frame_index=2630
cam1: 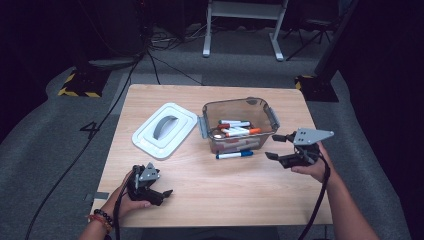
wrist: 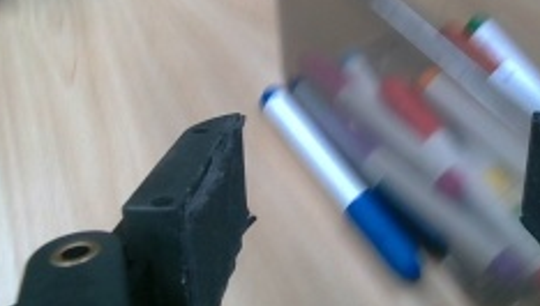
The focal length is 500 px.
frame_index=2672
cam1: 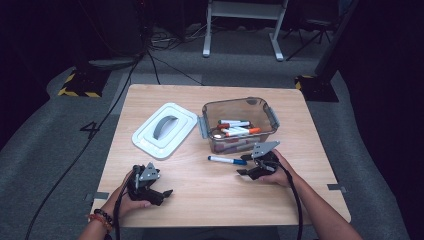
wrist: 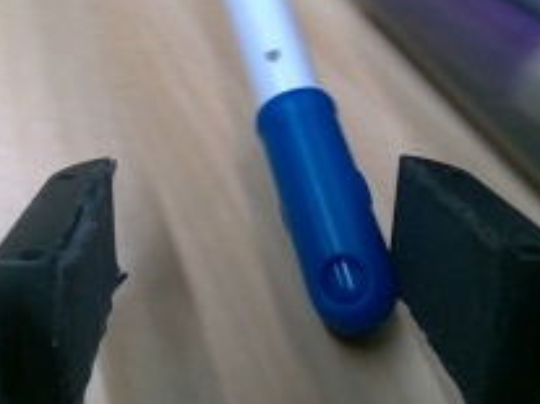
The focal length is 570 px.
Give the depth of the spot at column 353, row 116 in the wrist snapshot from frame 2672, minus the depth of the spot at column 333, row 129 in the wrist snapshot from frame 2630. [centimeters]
-14.4 cm.
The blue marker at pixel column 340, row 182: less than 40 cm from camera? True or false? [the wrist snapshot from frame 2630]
True.
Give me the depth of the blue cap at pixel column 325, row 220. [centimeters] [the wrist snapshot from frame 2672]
9.8 cm.
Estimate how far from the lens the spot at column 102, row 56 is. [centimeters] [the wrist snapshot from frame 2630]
32.9 cm.
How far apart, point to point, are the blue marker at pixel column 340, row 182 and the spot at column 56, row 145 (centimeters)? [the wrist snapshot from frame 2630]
15.3 cm.
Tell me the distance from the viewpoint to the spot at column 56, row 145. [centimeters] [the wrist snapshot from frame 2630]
28.7 cm.
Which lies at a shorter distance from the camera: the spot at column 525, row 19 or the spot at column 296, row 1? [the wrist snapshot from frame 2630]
The spot at column 296, row 1.
